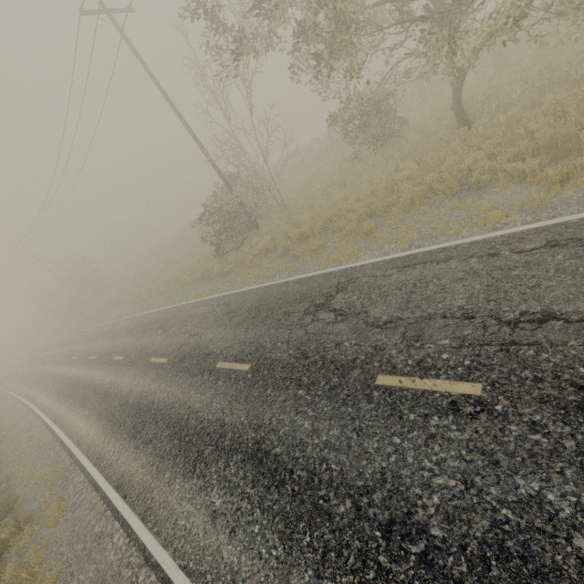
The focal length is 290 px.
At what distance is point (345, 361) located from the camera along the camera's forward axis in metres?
5.54

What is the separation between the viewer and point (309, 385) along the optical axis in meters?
5.63

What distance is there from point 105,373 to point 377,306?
45.1 ft

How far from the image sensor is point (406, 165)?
1143 cm

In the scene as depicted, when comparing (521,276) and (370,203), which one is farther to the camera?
(370,203)

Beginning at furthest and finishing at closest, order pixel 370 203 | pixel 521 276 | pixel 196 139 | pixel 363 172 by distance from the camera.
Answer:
pixel 196 139 → pixel 363 172 → pixel 370 203 → pixel 521 276

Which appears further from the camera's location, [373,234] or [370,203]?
[370,203]

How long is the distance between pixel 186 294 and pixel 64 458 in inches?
362

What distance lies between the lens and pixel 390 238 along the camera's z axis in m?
8.41

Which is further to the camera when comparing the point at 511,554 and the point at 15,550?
the point at 15,550

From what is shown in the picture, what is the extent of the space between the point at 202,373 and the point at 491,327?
23.5 feet

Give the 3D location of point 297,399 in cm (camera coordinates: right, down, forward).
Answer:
(11, 204, 555)

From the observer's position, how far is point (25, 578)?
631 cm

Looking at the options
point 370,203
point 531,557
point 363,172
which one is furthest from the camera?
point 363,172

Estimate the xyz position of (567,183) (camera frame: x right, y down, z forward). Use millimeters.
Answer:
(5660, -2225, 6008)

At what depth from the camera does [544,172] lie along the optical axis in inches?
252

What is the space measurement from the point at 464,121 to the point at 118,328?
22.4 metres

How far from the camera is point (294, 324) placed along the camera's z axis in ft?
24.8

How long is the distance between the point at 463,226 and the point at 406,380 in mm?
4337

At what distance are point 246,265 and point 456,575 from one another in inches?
488

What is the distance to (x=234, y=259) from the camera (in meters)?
14.7

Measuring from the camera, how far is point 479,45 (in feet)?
21.9

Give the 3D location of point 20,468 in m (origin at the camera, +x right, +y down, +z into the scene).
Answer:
(-10.79, 7.02, 11.60)
